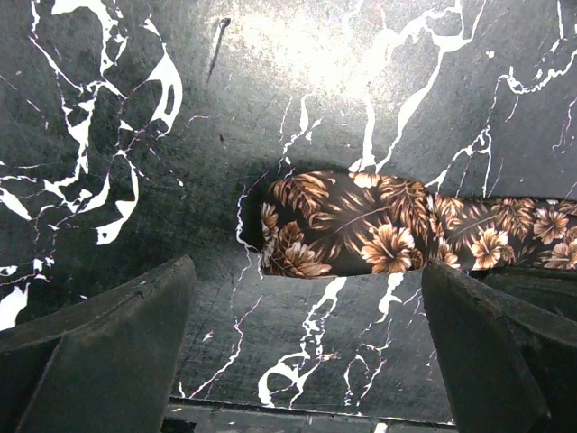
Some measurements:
Prompt: Quick check: fingertips to the fabric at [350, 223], along the approach axis, how far?
Response: In the pointing direction, the distance still to close between the jaws and the fabric is 0.3 inches.

Prompt: If I wanted my jaws lined up with the fabric, how far would I slide sideways?
Response: Seen from the wrist camera, the fabric is offset from the fingertips by 0.6 inches to the right.

